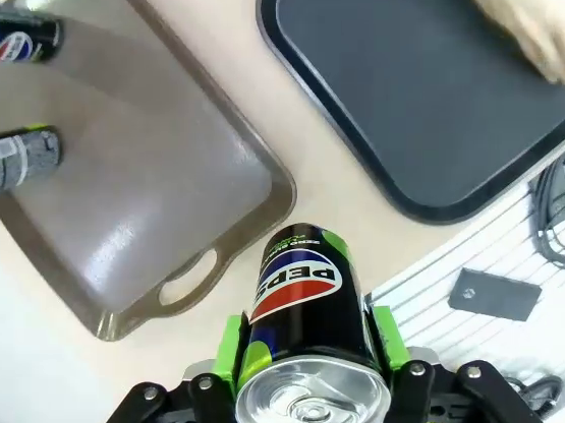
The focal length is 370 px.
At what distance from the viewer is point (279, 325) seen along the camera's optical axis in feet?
0.398

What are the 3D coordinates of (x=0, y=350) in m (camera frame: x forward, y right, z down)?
(0.452, -0.471, 0.226)

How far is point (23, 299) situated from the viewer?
0.397m

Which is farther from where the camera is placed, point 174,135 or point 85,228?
point 85,228

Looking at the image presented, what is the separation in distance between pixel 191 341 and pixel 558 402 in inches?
26.34

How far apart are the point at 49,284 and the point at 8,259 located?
0.099 metres

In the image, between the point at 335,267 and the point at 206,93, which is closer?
the point at 335,267

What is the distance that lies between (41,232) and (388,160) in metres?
0.370

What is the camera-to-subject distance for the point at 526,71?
0.255 meters

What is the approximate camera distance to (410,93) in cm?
27.5

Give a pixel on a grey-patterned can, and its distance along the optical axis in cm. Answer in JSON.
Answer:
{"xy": [11, 159], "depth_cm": 24.6}

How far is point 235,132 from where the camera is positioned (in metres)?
0.300

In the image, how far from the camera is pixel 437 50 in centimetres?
26.1

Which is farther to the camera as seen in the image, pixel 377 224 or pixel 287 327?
pixel 377 224

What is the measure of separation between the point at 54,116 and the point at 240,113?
19.3cm

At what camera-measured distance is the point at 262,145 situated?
302 mm

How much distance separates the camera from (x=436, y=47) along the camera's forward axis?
260 mm

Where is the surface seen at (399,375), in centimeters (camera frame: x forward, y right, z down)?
(10.1, 3.5, 5.0)

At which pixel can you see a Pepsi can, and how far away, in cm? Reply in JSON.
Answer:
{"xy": [308, 296], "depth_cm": 13.4}
